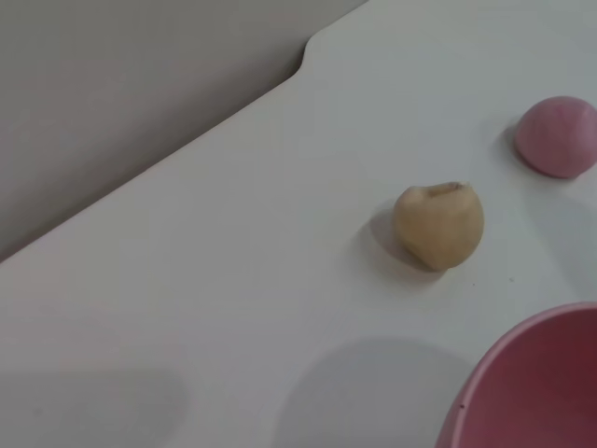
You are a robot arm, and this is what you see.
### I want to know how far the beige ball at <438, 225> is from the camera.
34.6 cm

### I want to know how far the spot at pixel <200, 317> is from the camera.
33.2 cm

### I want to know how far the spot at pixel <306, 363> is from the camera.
32.6 cm

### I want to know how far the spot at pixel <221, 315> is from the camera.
33.5 cm

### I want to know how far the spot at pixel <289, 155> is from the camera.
41.8 cm

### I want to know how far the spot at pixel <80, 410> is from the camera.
29.3 cm

